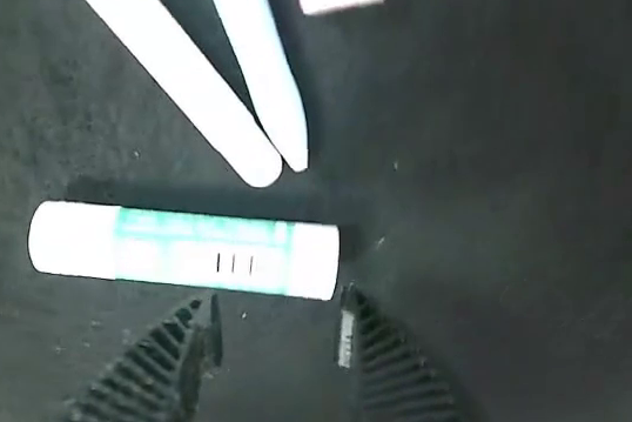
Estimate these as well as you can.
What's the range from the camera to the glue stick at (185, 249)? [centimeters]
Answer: The range from the camera to the glue stick at (185, 249) is 14 centimeters.
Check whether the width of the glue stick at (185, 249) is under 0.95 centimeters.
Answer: no
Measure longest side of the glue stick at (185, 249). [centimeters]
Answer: The real-world length of the glue stick at (185, 249) comes to approximately 9 centimeters.
